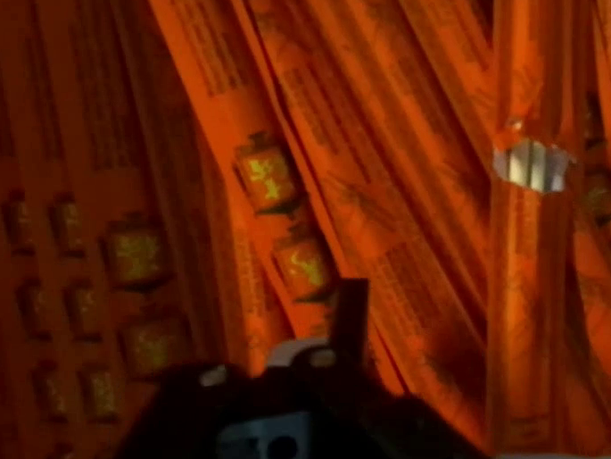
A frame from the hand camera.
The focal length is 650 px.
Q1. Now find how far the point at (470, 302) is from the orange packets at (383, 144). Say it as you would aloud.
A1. fifty-one millimetres

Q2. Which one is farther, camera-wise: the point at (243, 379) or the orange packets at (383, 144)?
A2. the orange packets at (383, 144)

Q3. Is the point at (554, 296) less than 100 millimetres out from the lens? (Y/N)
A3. N

